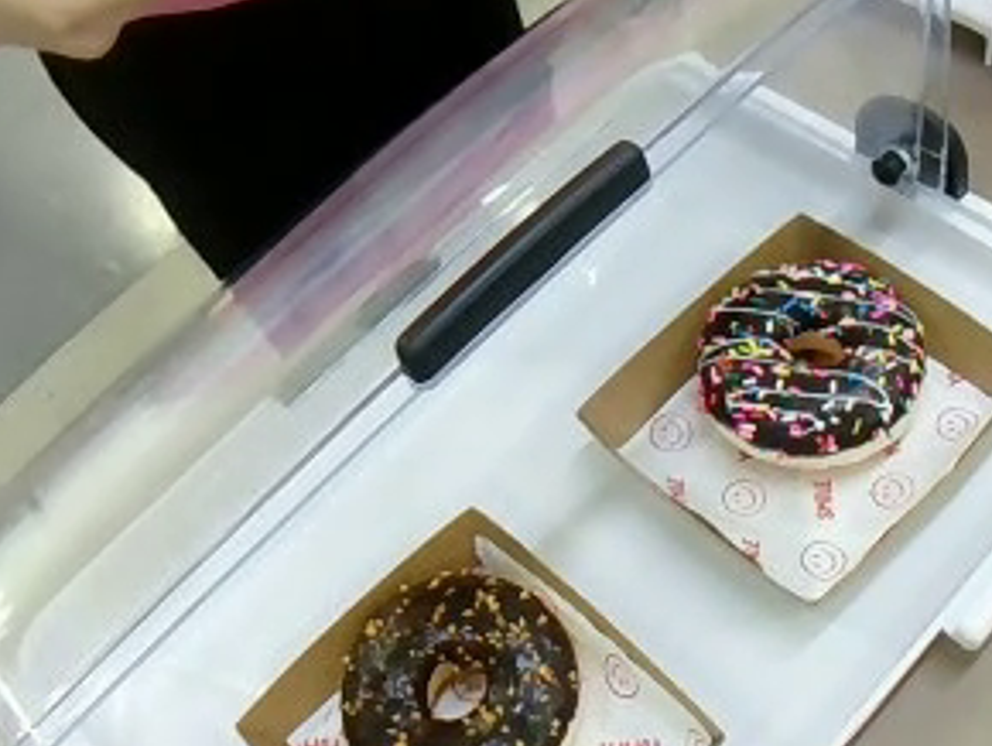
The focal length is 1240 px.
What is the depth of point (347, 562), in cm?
51.2
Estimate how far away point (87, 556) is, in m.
0.33
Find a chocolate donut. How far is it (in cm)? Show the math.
Position in the image: (463, 624)
Opposite edges: (340, 692), (576, 692)
Apparent size = 576 - 340 = 236 px
Actual size ≈ 9.1 cm
Depth = focal length × actual size / apparent size = 1240 × 9.1 / 236 = 47.8 cm
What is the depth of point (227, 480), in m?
0.33
